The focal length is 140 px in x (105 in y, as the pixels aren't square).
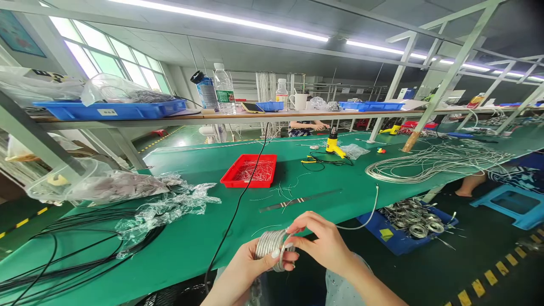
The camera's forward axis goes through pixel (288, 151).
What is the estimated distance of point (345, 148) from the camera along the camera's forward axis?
124.3 cm

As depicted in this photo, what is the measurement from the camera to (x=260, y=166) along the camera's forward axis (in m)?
0.890

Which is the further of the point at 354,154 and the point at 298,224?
the point at 354,154

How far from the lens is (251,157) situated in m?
0.935

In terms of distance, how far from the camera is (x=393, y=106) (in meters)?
0.901

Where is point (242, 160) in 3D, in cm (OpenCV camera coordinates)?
(-30.1, 7.7, 89.9)

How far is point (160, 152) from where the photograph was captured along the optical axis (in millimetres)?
1125

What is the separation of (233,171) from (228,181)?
4.61 inches

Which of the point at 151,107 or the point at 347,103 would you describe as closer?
the point at 151,107

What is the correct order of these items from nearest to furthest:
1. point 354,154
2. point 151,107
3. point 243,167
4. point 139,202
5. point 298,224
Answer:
1. point 298,224
2. point 151,107
3. point 139,202
4. point 243,167
5. point 354,154

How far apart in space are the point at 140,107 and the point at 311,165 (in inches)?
33.53

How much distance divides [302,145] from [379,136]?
1.363 meters

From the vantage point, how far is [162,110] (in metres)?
0.457

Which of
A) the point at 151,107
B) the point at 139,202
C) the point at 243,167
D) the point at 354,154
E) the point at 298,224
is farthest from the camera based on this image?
the point at 354,154

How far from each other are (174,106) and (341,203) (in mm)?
885

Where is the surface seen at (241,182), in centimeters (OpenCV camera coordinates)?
(-23.4, 20.0, 67.8)

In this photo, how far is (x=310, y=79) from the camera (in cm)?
652.6

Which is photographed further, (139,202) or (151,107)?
(139,202)

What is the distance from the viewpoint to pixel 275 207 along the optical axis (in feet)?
1.845

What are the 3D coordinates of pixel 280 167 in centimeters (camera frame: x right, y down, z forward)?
(-5.4, 13.2, 90.5)

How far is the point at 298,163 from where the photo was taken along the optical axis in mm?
956

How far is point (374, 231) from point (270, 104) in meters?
1.458

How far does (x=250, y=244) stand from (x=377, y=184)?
0.735 meters
